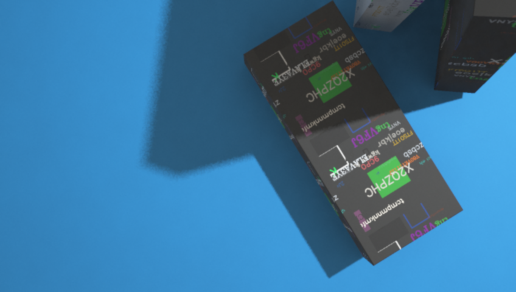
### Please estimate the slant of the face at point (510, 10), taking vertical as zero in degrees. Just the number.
74

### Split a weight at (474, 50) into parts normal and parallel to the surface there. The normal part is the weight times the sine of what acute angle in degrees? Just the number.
0

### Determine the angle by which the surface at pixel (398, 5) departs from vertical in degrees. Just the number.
0

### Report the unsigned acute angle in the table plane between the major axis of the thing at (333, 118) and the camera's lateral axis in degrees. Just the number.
59

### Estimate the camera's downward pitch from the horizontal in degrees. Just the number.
88

